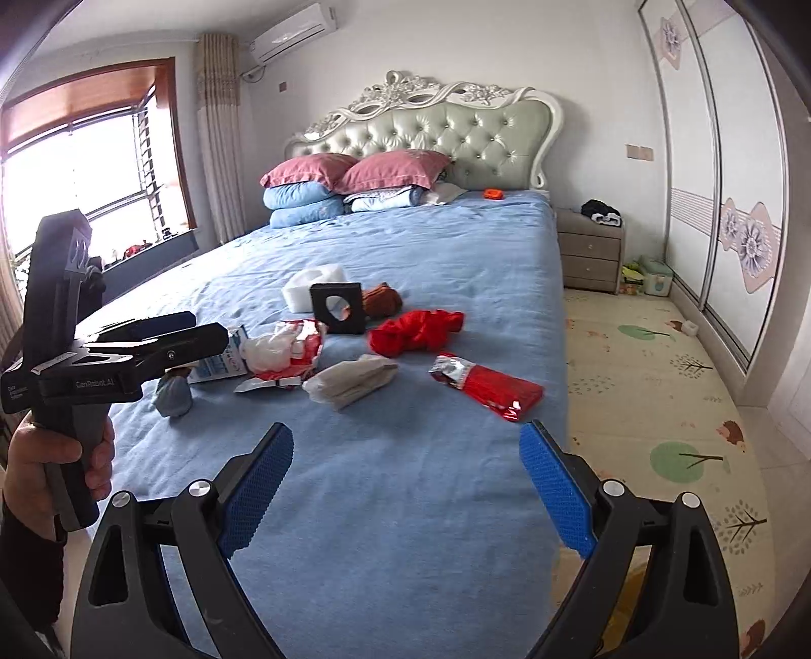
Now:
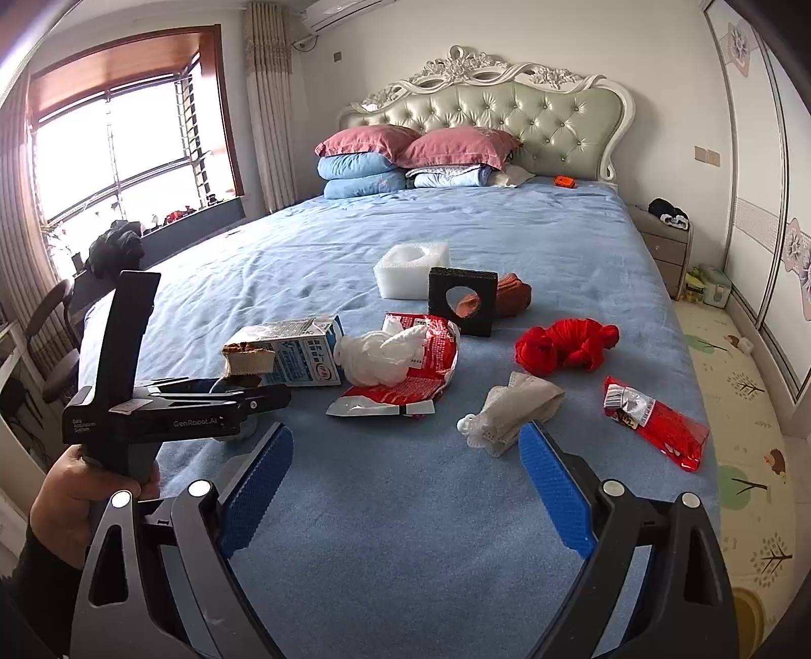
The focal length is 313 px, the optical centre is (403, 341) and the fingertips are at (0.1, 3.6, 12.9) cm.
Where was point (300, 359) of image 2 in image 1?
[219, 357]
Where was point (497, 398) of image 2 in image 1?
[332, 368]
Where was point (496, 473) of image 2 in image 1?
[335, 421]
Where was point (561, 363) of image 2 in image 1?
[406, 345]
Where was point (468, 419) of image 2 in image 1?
[307, 382]
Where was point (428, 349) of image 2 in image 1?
[305, 344]
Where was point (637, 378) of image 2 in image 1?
[479, 352]
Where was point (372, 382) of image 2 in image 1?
[264, 368]
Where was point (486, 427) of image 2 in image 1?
[322, 386]
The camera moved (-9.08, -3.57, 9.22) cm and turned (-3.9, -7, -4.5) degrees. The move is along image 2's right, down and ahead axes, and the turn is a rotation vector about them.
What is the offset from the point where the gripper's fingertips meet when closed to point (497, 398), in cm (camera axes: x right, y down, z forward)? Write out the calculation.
Same point in image 1: (332, 368)
Lens distortion: small
Corrected for the turn = (332, 368) rotated by (3.9, 7, 4.5) degrees = (370, 342)
Shift in x = 370 − 497 = -127 px
Pixels from centre = 370 − 403 = -33 px
Depth = (focal length × move right − pixels from centre × move ahead) / shift = (313 × (-9.08) − (-33) × 9.22) / (-127) = (-2842.04 − (-304.26)) / (-127) = -2537.78 / (-127) = 20.0 cm
Right of the camera ≈ 6.3 cm
Down from the camera ≈ 3.8 cm
Offset = (right, down, depth) − fingertips = (6.3, 3.8, 20.0) − (0.1, 3.6, 12.9) = (6.2, 0.2, 7.1) cm
Between the fingers? no
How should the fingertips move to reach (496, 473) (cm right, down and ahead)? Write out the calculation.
Same point in image 1: (335, 421)
Lens distortion: too large to triangulate
Estimated depth ≈ 17.8 cm
Right of the camera ≈ 5.8 cm
Down from the camera ≈ 8.3 cm
Offset = (right, down, depth) − fingertips = (5.8, 8.3, 17.8) − (0.1, 3.6, 12.9) = (5.7, 4.7, 4.9) cm
Between the fingers? no
